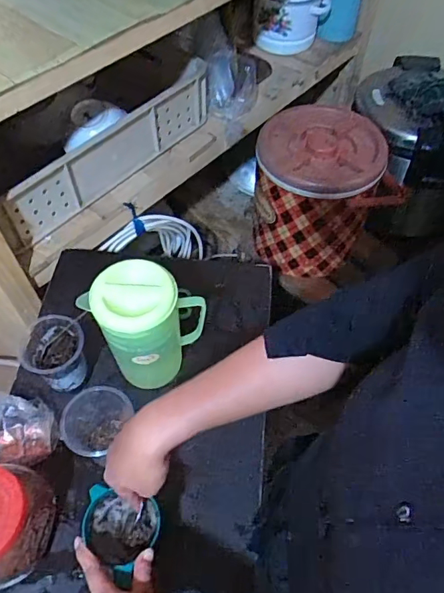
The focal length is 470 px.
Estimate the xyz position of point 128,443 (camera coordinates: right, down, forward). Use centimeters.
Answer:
(-9.0, 14.0, 45.3)

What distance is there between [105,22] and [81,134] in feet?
0.732

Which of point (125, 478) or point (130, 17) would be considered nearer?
point (125, 478)

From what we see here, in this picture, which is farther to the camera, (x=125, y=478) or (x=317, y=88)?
(x=317, y=88)

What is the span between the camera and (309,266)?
1142 millimetres

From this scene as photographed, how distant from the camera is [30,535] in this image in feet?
1.832

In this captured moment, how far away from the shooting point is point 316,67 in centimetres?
133.2

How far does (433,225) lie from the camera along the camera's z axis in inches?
49.45

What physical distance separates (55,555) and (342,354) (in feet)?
1.516

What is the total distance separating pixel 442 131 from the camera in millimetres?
1108

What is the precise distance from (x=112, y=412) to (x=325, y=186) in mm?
594

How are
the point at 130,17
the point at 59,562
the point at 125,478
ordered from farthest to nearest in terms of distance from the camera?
the point at 130,17
the point at 59,562
the point at 125,478

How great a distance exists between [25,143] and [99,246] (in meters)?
0.268

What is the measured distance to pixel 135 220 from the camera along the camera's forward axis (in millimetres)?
1051

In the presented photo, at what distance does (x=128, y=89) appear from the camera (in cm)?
111.7

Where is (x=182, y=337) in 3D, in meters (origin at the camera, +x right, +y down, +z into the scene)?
(-0.062, 0.064, 0.738)

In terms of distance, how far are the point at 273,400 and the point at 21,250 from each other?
0.663m

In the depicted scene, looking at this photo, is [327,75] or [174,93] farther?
[327,75]

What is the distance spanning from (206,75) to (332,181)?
0.394 m

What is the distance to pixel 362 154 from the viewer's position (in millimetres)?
970

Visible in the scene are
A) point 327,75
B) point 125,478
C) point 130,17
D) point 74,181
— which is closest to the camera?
point 125,478

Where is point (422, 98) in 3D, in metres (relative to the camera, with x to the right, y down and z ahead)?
(0.481, -0.475, 1.141)

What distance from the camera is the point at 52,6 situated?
32.24 inches
